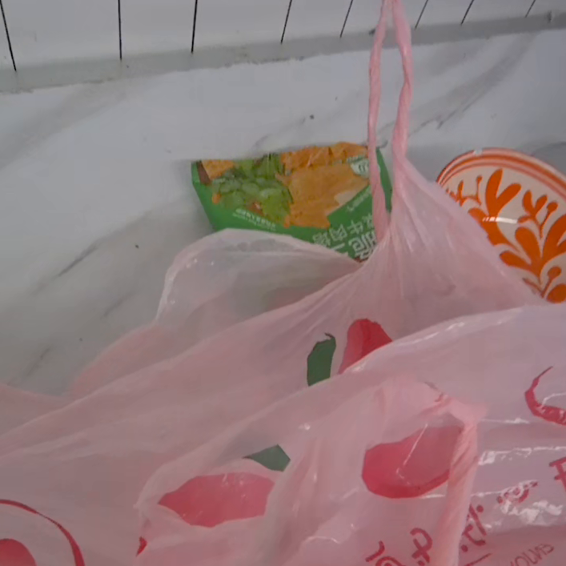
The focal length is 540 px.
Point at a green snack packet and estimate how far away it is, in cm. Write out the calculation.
Pixel: (301, 191)
Edges: (208, 216), (372, 199)
Span in pixels = sqrt((372 - 208)**2 + (216 - 199)**2) = 165 px
Physical span ~ 9.8 cm
Distance from the camera = focal length * physical span / span in pixels = 540 * 9.8 / 165 = 32.1 cm
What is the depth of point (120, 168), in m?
0.33
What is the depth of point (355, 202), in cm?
32.1
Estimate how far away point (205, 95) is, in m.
0.37
